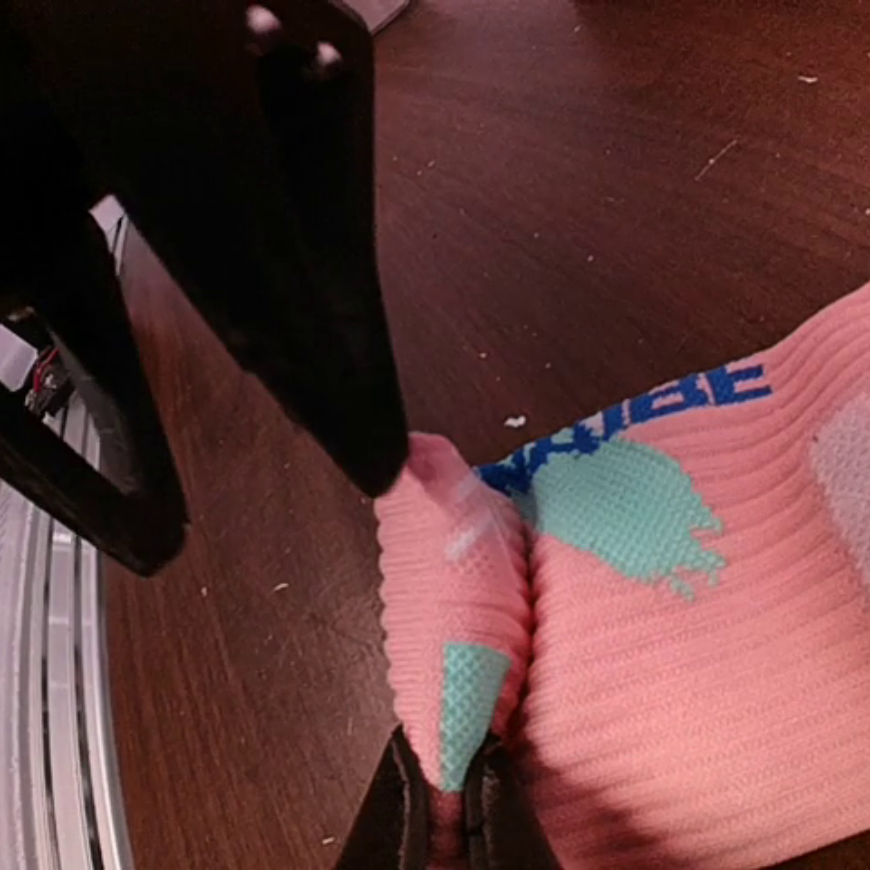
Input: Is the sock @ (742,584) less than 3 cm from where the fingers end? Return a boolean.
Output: false
